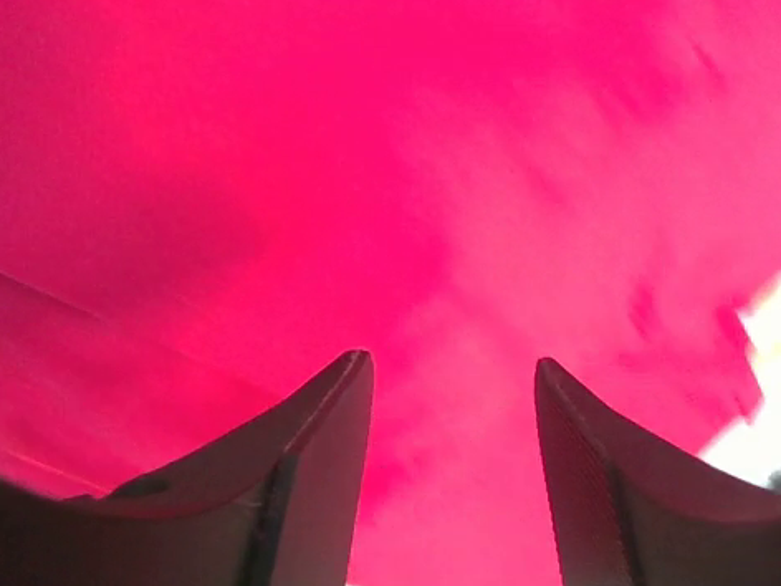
remaining gripper advance to the red cloth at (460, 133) = 73 mm.
lateral gap from the fingertips to the red cloth = Right 3 mm.
